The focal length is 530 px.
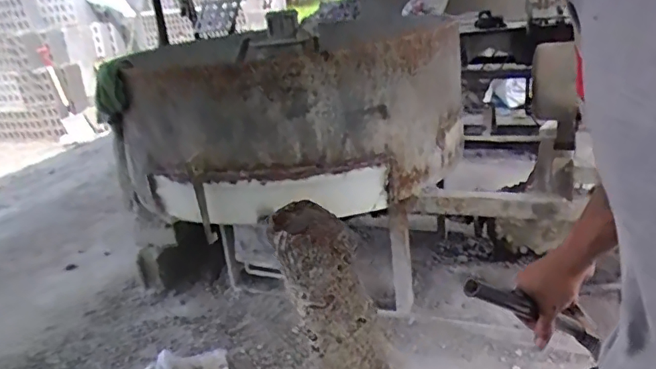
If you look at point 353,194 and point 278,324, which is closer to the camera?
point 353,194

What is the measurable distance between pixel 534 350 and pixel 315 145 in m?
0.973

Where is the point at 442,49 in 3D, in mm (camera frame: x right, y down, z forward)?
(372, -439, 1712)

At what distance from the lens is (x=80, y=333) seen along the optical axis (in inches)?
81.40

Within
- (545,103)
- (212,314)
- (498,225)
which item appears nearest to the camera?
(545,103)

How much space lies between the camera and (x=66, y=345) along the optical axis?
6.540 ft

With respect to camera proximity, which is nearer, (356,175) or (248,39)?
(356,175)

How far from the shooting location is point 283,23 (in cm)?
210.4

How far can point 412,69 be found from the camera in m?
1.581

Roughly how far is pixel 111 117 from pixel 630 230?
1673 mm

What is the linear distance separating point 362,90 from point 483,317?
939 millimetres

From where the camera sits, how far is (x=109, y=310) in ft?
7.375

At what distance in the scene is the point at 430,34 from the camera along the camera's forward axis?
163.4cm

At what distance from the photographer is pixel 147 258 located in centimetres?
222.2

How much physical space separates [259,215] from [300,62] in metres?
0.471

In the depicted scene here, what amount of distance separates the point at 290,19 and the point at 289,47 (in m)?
0.227

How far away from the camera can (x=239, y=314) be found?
204.1 cm

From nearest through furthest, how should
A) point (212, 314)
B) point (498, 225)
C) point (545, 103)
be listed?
1. point (545, 103)
2. point (498, 225)
3. point (212, 314)

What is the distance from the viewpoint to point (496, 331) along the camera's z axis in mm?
1803

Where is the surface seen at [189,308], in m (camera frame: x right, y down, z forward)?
(-0.577, 0.515, 2.193)

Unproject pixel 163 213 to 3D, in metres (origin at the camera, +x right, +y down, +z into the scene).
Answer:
(-0.583, 0.101, 1.864)

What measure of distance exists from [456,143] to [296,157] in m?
0.668

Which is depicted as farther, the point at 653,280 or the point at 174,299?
the point at 174,299
